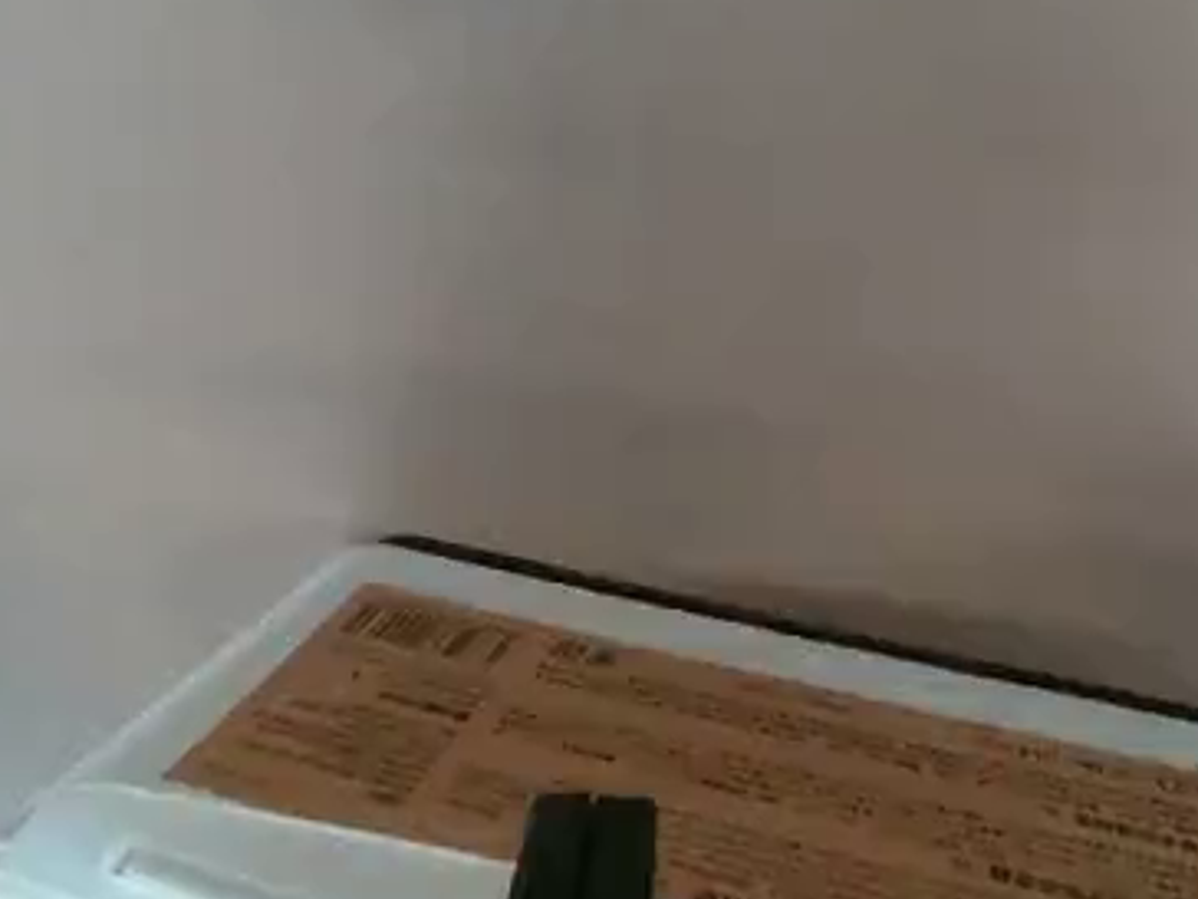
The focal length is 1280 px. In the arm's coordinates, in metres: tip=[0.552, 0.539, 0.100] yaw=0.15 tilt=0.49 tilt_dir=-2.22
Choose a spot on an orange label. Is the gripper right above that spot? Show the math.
Orange label: at (1038, 874)
Where the gripper would land: (805, 497)
Gap right in the image ≈ 0.050 m
Gap up in the image ≈ -0.024 m
Image right, in the arm's axes = (cos(yaw), sin(yaw)) = (cos(0.15), sin(0.15)) = (0.989, 0.149)
Image up, in the arm's axes = (-sin(yaw), cos(yaw)) = (-0.149, 0.989)
Move = gap right * image right + gap up * image up = 0.050 * (0.989, 0.149) + (-0.024) * (-0.149, 0.989) = (0.053, -0.016) m
Target = tip + move = (0.552, 0.539) + (0.053, -0.016) = (0.605, 0.523) m
Distance to move = sqrt(0.053^2 + (-0.016)^2) = 0.055 m
Lined up (within 0.02 m)? 0.055 >= 0.02, so no
